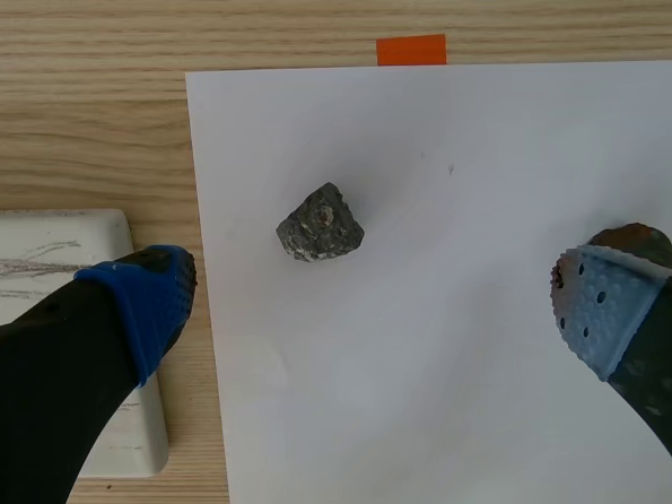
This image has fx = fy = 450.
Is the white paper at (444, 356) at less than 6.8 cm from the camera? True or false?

False

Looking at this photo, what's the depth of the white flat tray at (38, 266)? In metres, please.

Maybe 0.139 m.

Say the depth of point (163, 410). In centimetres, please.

It's 16.9 cm away.

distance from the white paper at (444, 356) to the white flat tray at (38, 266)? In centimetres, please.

Around 13.9 cm.

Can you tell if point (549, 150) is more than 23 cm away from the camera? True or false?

False

